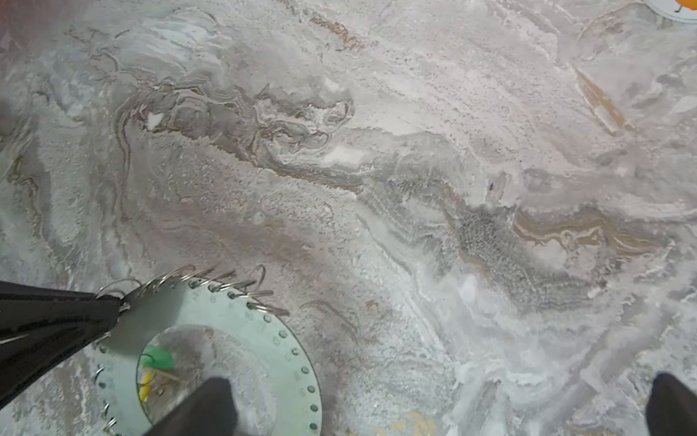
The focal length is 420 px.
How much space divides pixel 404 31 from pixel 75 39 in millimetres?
446

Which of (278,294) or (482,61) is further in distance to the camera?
(278,294)

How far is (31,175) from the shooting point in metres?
0.527

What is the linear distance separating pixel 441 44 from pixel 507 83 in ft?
0.211

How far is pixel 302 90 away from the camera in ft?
1.208

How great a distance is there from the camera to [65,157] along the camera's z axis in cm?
50.8

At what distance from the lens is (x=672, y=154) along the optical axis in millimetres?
212

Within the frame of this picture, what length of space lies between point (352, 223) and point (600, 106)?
184 mm

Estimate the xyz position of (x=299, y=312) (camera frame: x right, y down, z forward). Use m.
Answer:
(-0.029, 0.058, 0.317)

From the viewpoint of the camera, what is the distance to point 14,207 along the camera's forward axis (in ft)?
1.721

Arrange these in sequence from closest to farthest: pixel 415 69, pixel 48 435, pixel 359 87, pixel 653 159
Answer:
pixel 653 159 → pixel 415 69 → pixel 359 87 → pixel 48 435

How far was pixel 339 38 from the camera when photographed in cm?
36.3

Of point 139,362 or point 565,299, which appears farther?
point 139,362

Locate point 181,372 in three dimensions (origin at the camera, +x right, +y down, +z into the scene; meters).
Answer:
(-0.114, 0.101, 0.356)

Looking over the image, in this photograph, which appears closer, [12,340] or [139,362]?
[12,340]

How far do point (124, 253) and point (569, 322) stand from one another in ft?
1.211

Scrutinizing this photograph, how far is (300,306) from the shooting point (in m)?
0.317

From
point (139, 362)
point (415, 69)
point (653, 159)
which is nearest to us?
point (653, 159)

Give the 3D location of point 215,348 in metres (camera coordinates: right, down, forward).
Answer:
(-0.090, 0.084, 0.346)

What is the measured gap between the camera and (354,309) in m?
0.295

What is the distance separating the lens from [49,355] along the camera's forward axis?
0.848 ft

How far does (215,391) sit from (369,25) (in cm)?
31.3

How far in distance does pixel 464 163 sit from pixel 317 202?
116 millimetres
